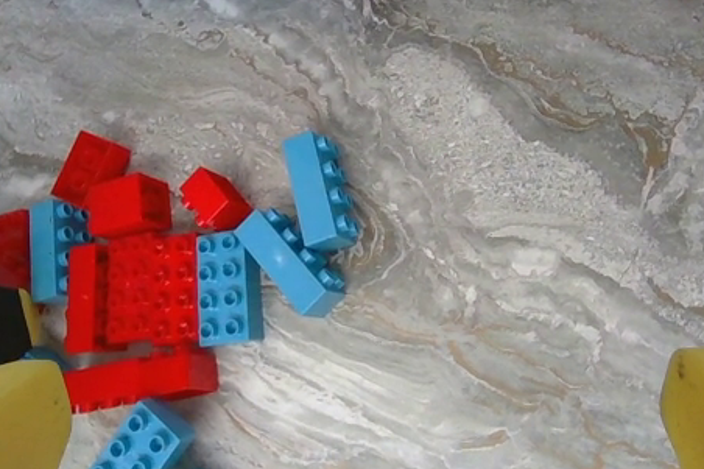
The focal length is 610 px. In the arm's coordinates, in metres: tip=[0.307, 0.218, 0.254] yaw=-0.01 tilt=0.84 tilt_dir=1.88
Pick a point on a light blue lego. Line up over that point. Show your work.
Light blue lego: at (154, 437)
Where the gripper would land: (523, 372)
Offset right in the image ~ -0.183 m
Offset up in the image ~ -0.027 m
Image right, in the arm's axes = (cos(yaw), sin(yaw)) = (cos(-0.01), sin(-0.01)) = (1.000, -0.010)
Image up, in the arm's axes = (-sin(yaw), cos(yaw)) = (0.010, 1.000)
Move = offset right * image right + offset up * image up = -0.183 * (1.000, -0.010) + (-0.027) * (0.010, 1.000) = (-0.183, -0.025) m
Goal = tip + move = (0.307, 0.218) + (-0.183, -0.025) = (0.124, 0.193) m
Length of the move = sqrt((-0.183)**2 + (-0.025)**2) = 0.185 m
Lined up before moving (within 0.02 m)? 0.185 >= 0.02, so no
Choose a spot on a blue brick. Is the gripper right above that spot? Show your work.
Blue brick: at (56, 223)
Where the gripper would land: (523, 372)
Offset right in the image ~ -0.276 m
Offset up in the image ~ 0.095 m
Image right, in the arm's axes = (cos(yaw), sin(yaw)) = (cos(-0.01), sin(-0.01)) = (1.000, -0.010)
Image up, in the arm's axes = (-sin(yaw), cos(yaw)) = (0.010, 1.000)
Move = offset right * image right + offset up * image up = -0.276 * (1.000, -0.010) + 0.095 * (0.010, 1.000) = (-0.275, 0.098) m
Goal = tip + move = (0.307, 0.218) + (-0.275, 0.098) = (0.032, 0.316) m
Length of the move = sqrt((-0.275)**2 + 0.098**2) = 0.292 m
Lined up (within 0.02 m)? 0.292 >= 0.02, so no
